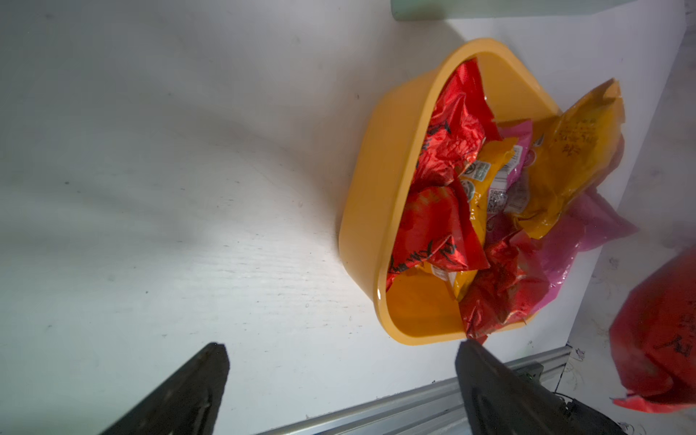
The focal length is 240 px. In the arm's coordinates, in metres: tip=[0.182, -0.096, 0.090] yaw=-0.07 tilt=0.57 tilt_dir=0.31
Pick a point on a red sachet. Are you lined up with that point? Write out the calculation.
Red sachet: at (508, 287)
Going straight down, the gripper lands at: (282, 267)
Offset right in the picture ≈ 0.123 m
Offset up in the picture ≈ -0.010 m
Picture right, in the arm's axes = (cos(yaw), sin(yaw)) = (cos(-0.07), sin(-0.07)) = (0.998, -0.070)
Picture up, in the arm's axes = (-sin(yaw), cos(yaw)) = (0.070, 0.998)
Move = offset right × picture right + offset up × picture up = 0.123 × (0.998, -0.070) + (-0.010) × (0.070, 0.998) = (0.122, -0.019) m
Target = tip + move = (0.182, -0.096) + (0.122, -0.019) = (0.304, -0.115) m
Length of the move = √(0.122² + (-0.019)²) = 0.123 m
Lined up (within 0.02 m)? 0.123 ≥ 0.02, so no
